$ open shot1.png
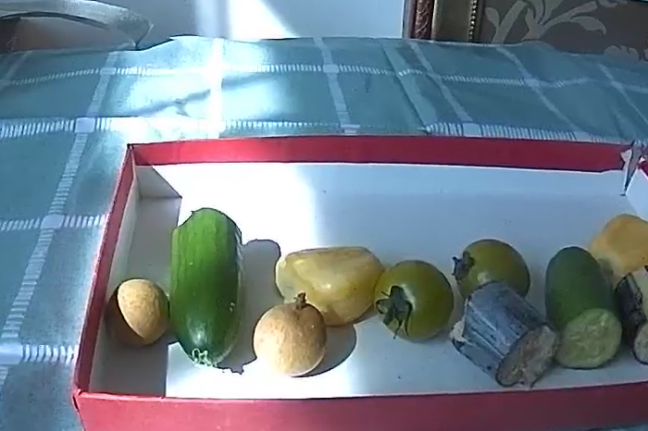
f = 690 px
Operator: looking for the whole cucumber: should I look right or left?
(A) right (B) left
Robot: (B)
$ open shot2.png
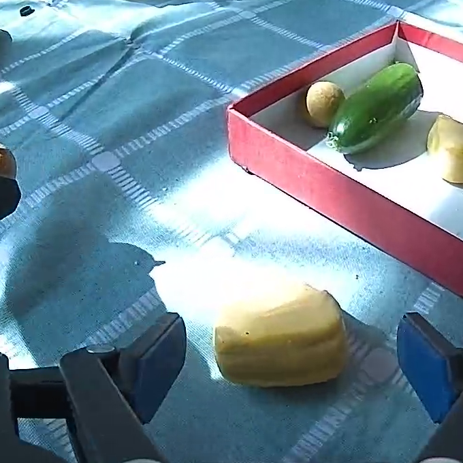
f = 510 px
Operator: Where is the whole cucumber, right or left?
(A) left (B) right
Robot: (B)
